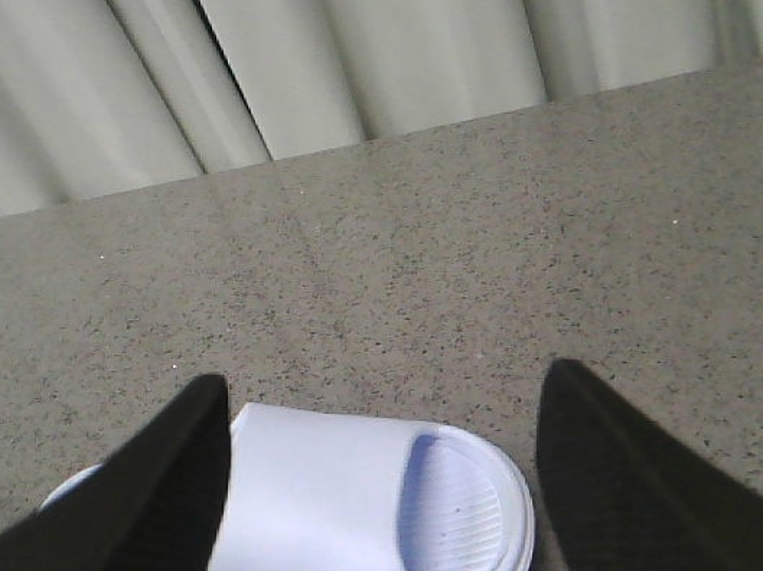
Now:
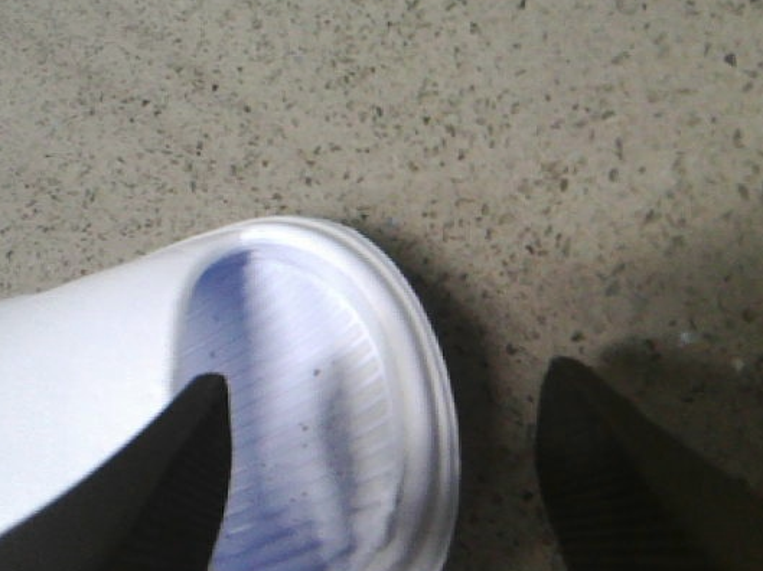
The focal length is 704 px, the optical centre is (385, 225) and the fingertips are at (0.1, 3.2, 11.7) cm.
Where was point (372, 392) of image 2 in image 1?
[492, 522]
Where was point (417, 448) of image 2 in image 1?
[512, 548]
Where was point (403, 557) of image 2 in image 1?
out of view
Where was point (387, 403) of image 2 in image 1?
[499, 528]
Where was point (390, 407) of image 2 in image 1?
[500, 530]
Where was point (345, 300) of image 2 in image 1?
[487, 476]
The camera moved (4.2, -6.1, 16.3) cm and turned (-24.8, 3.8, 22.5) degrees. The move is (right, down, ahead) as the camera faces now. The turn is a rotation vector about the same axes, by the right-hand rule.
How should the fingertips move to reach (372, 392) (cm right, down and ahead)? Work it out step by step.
Match in image 1: (492, 522)
Lens distortion: small
With the camera's turn undone = (492, 522) rotated by (24.8, -3.8, -22.5) degrees = (480, 158)
Shift in y = 158 - 392 = -234 px
Pixels from centre = 158 - 225 = -67 px
Depth = (focal length * move down - pixels from centre * move ahead) / shift = (704 * (-6.1) - (-67) * 16.3) / (-234) = (-4294.4 - (-1092.1)) / (-234) = -3202.3 / (-234) = 13.7 cm
Right of the camera = (x - centre x) * depth / focal length = (372 - 385) * 13.7 / 704 = -0.3 cm
Down from the camera = (y - centre y) * depth / focal length = (392 - 225) * 13.7 / 704 = 3.2 cm
Offset = (right, down, depth) - fingertips = (-0.3, 3.2, 13.7) - (0.1, 3.2, 11.7) = (-0.4, 0.0, 2.0) cm
Would closing now pinch that exact spot? no
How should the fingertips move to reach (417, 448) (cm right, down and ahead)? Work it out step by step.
Match in image 1: (512, 548)
Lens distortion: small
With the camera's turn undone = (512, 548) rotated by (24.8, -3.8, -22.5) degrees = (504, 172)
Shift in y = 172 - 448 = -276 px
Pixels from centre = 172 - 225 = -53 px
Depth = (focal length * move down - pixels from centre * move ahead) / shift = (704 * (-6.1) - (-53) * 16.3) / (-276) = (-4294.4 - (-863.9)) / (-276) = -3430.5 / (-276) = 12.4 cm
Right of the camera = (x - centre x) * depth / focal length = (417 - 385) * 12.4 / 704 = 0.6 cm
Down from the camera = (y - centre y) * depth / focal length = (448 - 225) * 12.4 / 704 = 3.9 cm
Offset = (right, down, depth) - fingertips = (0.6, 3.9, 12.4) - (0.1, 3.2, 11.7) = (0.5, 0.7, 0.7) cm
Would closing now pinch that exact spot? yes
